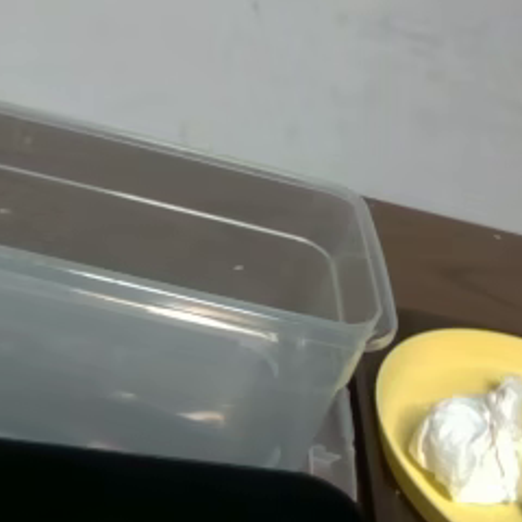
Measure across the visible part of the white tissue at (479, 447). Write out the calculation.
Physical size ≈ 5.0 cm
Opposite edges: (460, 396), (500, 500)
Apparent size = √((500 − 460)² + (500 − 396)²) = 111 px
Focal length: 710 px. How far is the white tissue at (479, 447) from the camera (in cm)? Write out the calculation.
Distance = focal length × physical size ÷ apparent size = 710 × 5.0 ÷ 111 = 32.0 cm
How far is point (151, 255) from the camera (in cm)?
38.1
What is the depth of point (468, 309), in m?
0.482
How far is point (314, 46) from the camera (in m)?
0.548
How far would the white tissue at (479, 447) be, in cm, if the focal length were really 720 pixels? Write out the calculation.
Distance = focal length × physical size ÷ apparent size = 720 × 5.0 ÷ 111 = 32.4 cm
